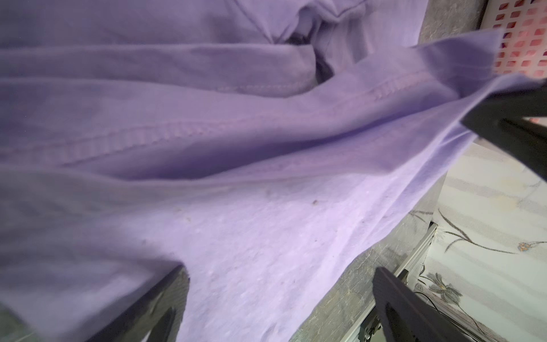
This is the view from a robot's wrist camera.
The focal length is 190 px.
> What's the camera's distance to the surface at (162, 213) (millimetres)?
about 76 millimetres
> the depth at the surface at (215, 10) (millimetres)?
about 70 millimetres
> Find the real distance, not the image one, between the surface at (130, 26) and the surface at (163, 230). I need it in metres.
about 0.068 metres
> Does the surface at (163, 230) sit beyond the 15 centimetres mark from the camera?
no
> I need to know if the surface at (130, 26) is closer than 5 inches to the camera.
yes
